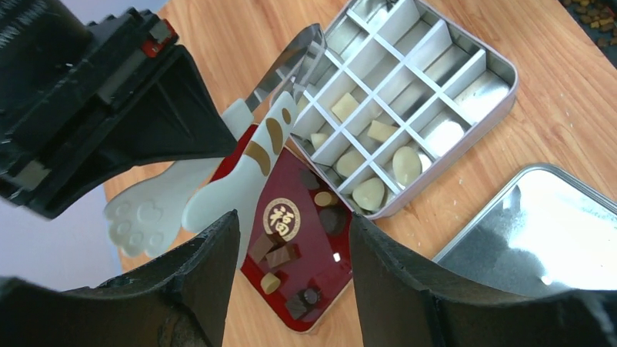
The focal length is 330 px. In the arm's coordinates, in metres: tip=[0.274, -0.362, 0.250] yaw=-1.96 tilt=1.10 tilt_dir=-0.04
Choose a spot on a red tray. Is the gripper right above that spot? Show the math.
Red tray: pixel (321, 270)
Where the gripper would land: (419, 219)
Gap right in the picture ≈ -0.112 m
Gap up in the picture ≈ -0.062 m
Picture right, in the arm's axes = (cos(yaw), sin(yaw)) = (cos(-1.96), sin(-1.96)) = (-0.379, -0.925)
Picture up, in the arm's axes = (-sin(yaw), cos(yaw)) = (0.925, -0.379)
Move = gap right × picture right + gap up × picture up = -0.112 × (-0.379, -0.925) + (-0.062) × (0.925, -0.379) = (-0.015, 0.127) m
Goal = tip + move = (0.274, -0.362) + (-0.015, 0.127) = (0.259, -0.235) m
Length of the move = √((-0.015)² + 0.127²) = 0.128 m
Lined up (within 0.02 m)? 0.128 ≥ 0.02, so no
